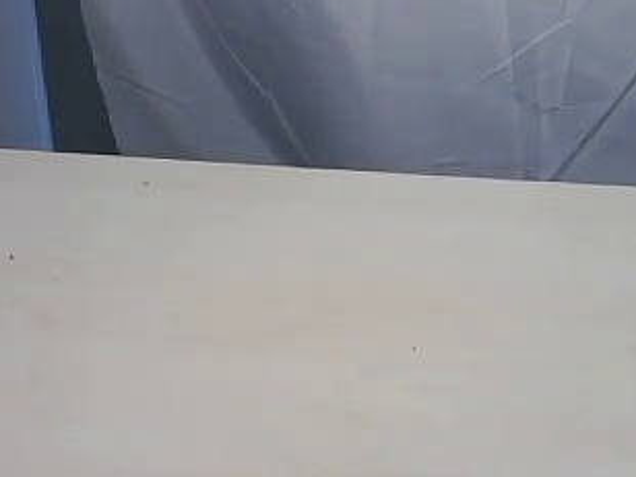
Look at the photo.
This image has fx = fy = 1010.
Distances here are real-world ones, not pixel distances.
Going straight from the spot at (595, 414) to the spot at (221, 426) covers 167mm.
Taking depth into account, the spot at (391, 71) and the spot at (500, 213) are 226mm apart.
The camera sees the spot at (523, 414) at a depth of 452mm.
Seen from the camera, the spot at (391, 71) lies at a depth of 829mm.
